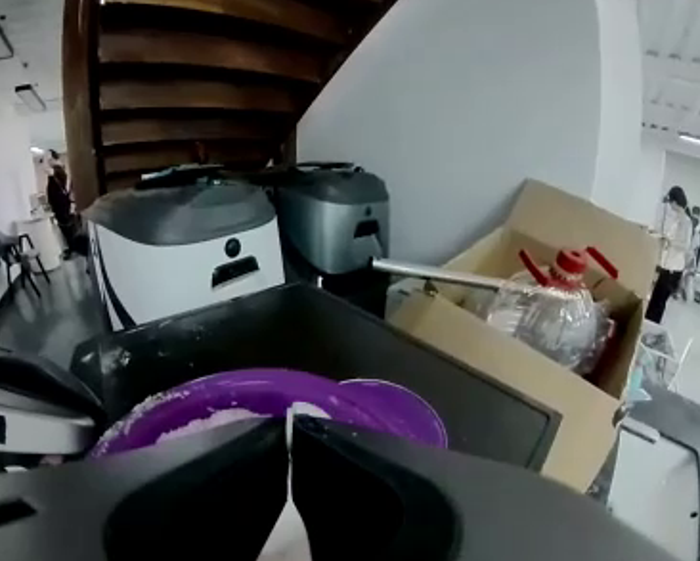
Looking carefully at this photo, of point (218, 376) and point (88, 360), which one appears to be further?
point (88, 360)

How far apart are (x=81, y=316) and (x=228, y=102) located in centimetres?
219.8

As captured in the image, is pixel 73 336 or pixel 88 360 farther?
pixel 73 336

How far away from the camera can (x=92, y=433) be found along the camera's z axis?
0.371 ft

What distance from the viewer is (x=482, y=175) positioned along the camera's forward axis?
1.206m

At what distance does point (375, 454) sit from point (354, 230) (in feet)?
3.795

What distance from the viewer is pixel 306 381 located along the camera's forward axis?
0.575 feet

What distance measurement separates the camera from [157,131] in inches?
51.22

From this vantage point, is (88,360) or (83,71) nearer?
(88,360)

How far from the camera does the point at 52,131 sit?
2588mm

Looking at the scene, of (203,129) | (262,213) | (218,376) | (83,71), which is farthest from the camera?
(203,129)

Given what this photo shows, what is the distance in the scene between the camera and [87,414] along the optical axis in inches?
4.62

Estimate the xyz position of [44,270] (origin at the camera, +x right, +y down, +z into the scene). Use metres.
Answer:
(-3.720, -0.108, 2.375)

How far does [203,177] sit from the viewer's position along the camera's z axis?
68.4 centimetres

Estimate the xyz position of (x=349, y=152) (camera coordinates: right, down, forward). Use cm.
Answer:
(1.1, -74.3, 161.4)

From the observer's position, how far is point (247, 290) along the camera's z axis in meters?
0.797

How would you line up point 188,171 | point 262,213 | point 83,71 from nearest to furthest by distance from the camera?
point 188,171 < point 262,213 < point 83,71

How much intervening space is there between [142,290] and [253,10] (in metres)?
1.212

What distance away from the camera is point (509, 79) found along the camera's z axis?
987 millimetres

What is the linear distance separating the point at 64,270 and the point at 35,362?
415.9cm

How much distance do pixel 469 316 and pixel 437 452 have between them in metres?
0.617

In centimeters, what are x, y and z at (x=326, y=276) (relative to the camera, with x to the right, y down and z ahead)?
(-9.8, -1.6, 120.4)

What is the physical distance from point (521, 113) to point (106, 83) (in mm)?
1808
